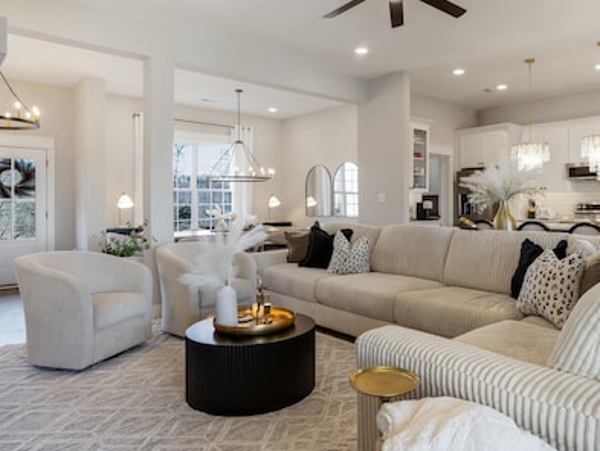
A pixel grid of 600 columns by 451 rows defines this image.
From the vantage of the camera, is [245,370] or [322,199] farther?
[322,199]

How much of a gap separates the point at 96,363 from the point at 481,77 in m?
5.71

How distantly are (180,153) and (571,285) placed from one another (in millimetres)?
7441

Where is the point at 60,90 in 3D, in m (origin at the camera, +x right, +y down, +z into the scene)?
(-3.54, -2.06, 7.39)

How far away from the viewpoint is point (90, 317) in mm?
3462

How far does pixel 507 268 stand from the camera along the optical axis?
3.26 metres

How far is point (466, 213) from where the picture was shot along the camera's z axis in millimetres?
7915

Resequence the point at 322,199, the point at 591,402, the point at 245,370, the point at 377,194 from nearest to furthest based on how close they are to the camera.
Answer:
1. the point at 591,402
2. the point at 245,370
3. the point at 377,194
4. the point at 322,199

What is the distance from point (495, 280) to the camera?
3324mm

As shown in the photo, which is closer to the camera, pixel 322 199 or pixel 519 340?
pixel 519 340

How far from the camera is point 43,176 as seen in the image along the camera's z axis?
742cm

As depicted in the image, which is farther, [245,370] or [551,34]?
[551,34]

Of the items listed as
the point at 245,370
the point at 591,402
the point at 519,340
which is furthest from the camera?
the point at 245,370

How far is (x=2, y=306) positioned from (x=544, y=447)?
6.20m

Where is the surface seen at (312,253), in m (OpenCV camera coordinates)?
(0.14, 0.26, 4.64)

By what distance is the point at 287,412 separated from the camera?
106 inches

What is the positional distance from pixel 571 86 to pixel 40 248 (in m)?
8.41

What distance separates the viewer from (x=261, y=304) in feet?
9.93

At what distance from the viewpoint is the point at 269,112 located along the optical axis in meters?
8.95

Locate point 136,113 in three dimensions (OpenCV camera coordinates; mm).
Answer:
(-2624, -1859, 7896)

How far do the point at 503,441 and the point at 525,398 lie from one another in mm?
207

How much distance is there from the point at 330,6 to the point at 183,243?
2589mm

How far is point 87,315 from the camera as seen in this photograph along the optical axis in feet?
11.3
